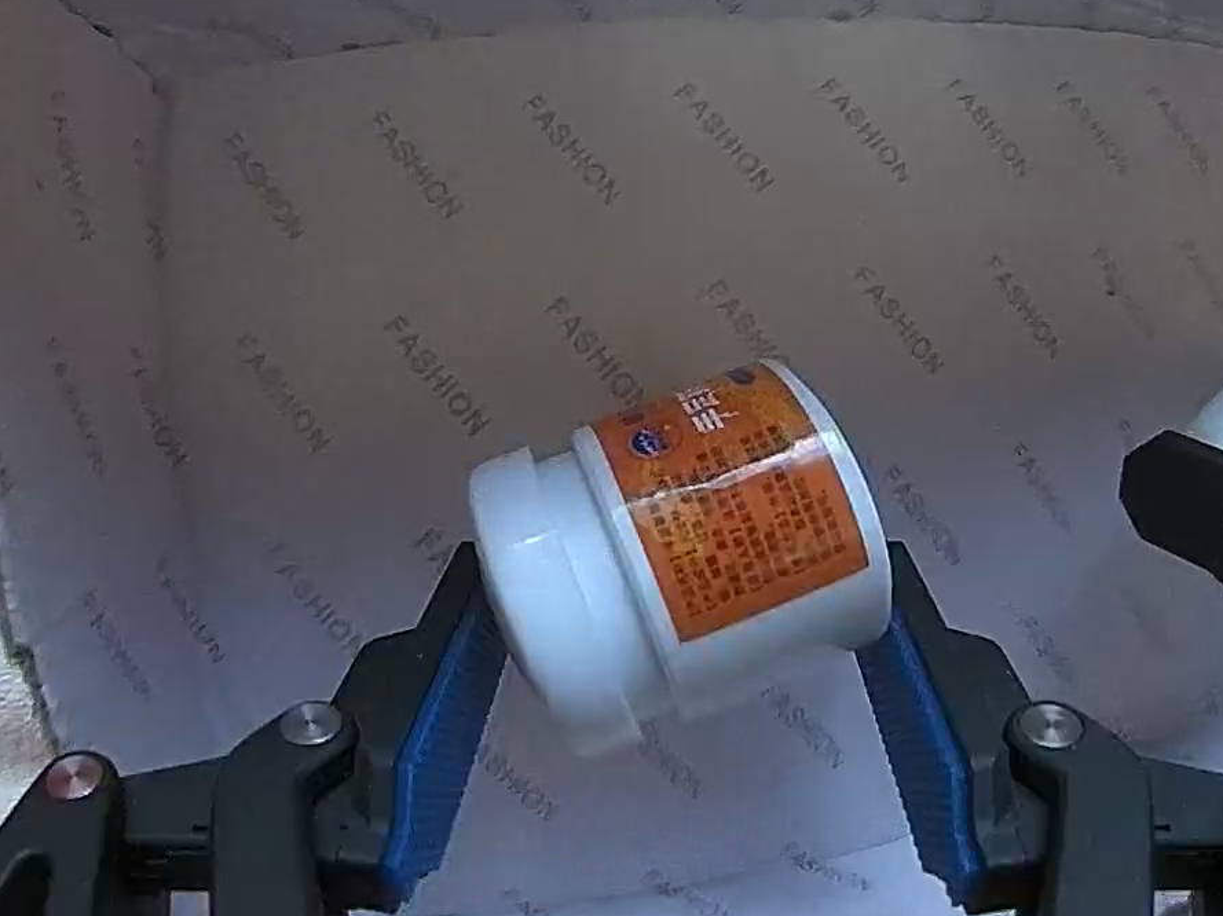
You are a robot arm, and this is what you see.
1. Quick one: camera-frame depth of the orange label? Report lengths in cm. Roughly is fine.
Somewhere near 9 cm.
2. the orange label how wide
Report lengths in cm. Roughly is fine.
Best guess: 2 cm.
